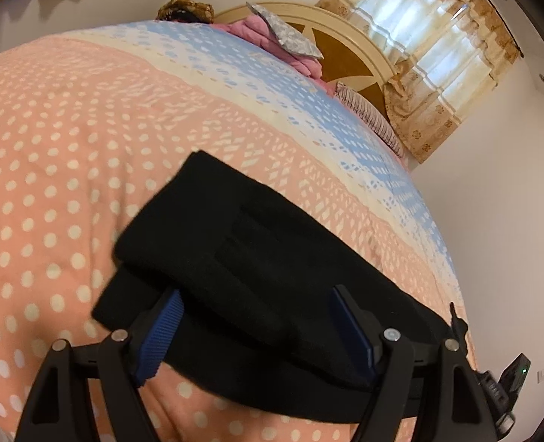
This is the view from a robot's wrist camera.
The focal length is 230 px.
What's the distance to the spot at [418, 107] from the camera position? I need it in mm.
1420 millimeters

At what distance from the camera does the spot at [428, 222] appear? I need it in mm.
830 millimeters

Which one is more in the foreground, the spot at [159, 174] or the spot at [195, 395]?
the spot at [195, 395]

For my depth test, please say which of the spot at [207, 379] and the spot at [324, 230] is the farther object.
the spot at [324, 230]

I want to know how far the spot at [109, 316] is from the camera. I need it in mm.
92 millimeters

